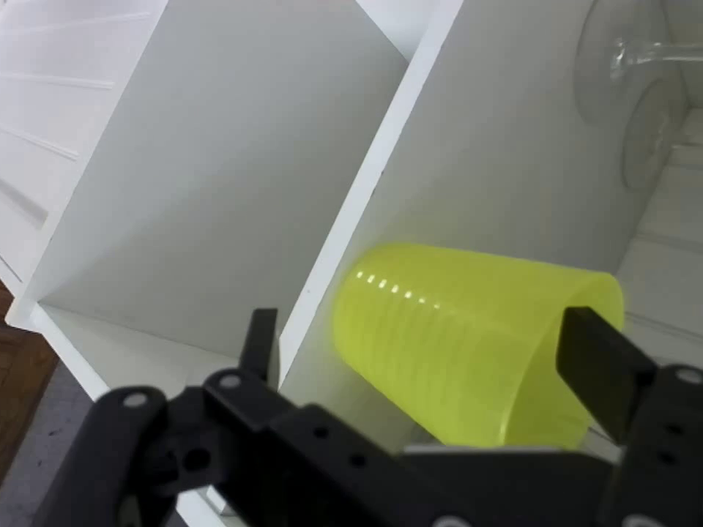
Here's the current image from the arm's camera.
The depth of the yellow cup near (x=456, y=345) is 17.8 cm.
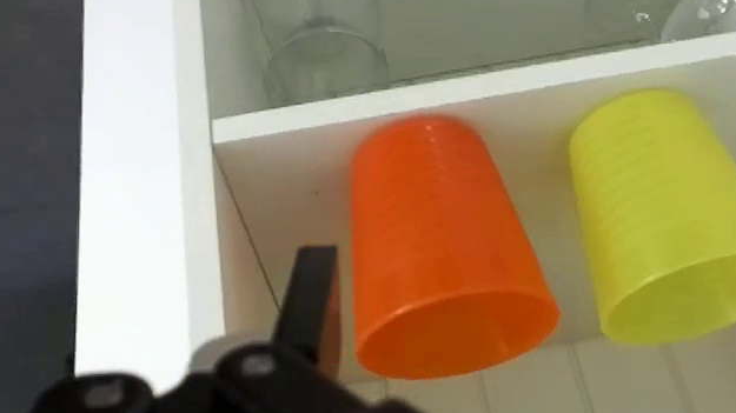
The depth of the spot at pixel (x=303, y=265) is 14.9 cm.
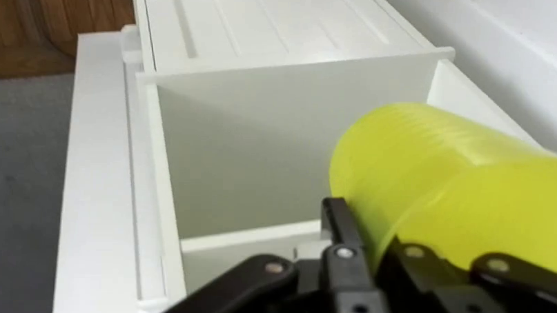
The depth of the spot at pixel (x=45, y=57) is 138.8 cm.
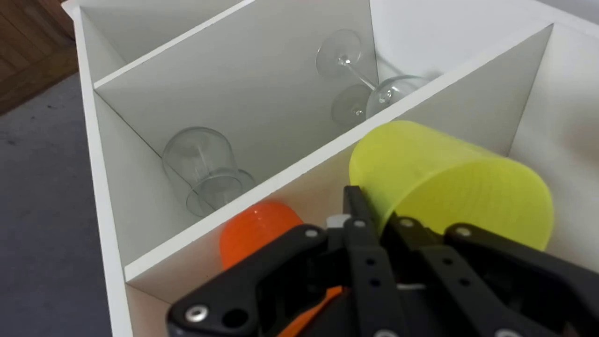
The depth of the orange cup near (x=255, y=229) is 21.9 cm.
